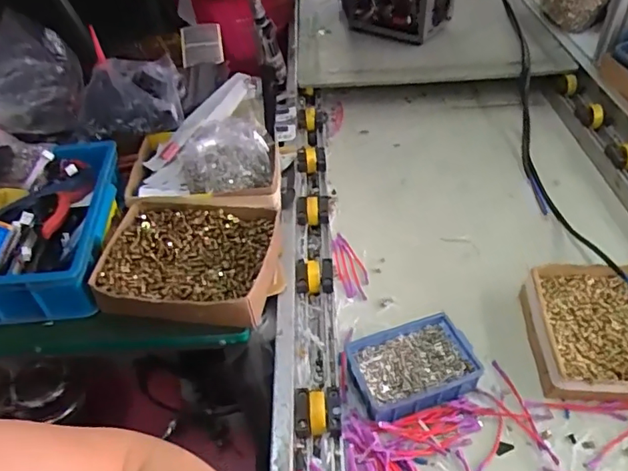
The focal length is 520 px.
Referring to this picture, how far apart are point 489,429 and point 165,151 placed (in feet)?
1.99

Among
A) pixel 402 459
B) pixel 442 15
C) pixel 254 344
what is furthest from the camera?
pixel 442 15

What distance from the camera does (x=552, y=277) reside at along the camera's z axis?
0.72 meters

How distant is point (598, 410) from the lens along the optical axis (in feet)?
2.02

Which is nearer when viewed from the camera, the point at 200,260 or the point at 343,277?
the point at 200,260

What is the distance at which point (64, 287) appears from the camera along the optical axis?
62.3 centimetres

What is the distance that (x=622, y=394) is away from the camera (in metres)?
0.61

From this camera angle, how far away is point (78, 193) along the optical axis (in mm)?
737

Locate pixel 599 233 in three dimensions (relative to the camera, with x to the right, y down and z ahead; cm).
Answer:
(61.9, -0.5, 111.9)

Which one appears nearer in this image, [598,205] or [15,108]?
[15,108]

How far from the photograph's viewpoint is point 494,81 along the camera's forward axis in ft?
3.61

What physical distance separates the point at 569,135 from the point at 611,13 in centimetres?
24.5

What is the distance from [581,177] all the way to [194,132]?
0.82m

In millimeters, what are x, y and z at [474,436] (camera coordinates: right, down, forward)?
(187, 234, 600)

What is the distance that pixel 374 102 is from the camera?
3.800ft

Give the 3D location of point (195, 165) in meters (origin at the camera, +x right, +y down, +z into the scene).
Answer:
(-0.179, -0.106, 0.779)

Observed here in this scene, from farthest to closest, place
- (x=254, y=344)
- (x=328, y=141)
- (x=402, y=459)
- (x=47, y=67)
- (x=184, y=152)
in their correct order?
(x=328, y=141) > (x=47, y=67) > (x=184, y=152) > (x=254, y=344) > (x=402, y=459)

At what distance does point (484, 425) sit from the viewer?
23.99 inches

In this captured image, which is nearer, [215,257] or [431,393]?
[431,393]

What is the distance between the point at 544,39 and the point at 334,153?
0.55 meters

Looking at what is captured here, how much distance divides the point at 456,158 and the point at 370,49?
39.1cm

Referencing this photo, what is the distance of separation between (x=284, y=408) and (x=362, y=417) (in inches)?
4.61

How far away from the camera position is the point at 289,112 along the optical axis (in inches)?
38.90
